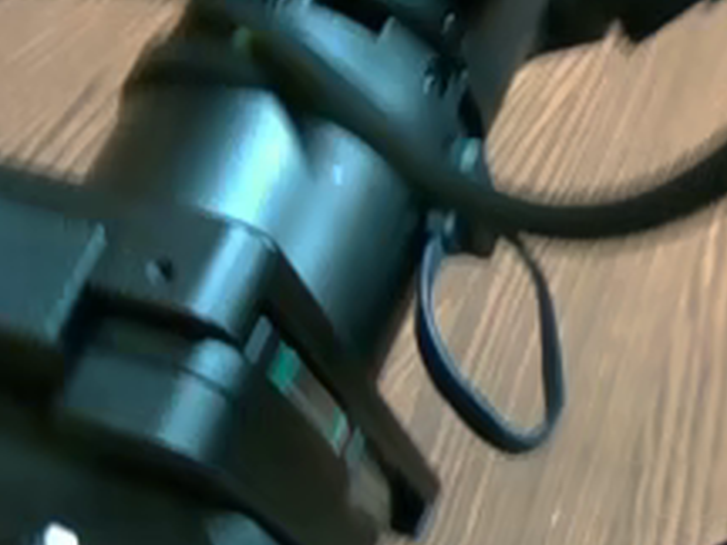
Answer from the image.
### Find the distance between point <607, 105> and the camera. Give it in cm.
Roughly 59.0 cm.

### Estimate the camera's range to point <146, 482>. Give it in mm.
Roughly 157 mm.

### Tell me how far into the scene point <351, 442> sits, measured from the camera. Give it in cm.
Point <351, 442> sits about 17.9 cm away.

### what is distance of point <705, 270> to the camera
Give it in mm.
Close to 514 mm.

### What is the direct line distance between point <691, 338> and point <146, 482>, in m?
About 0.369 m apart.

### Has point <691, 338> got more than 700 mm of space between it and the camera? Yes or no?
No.

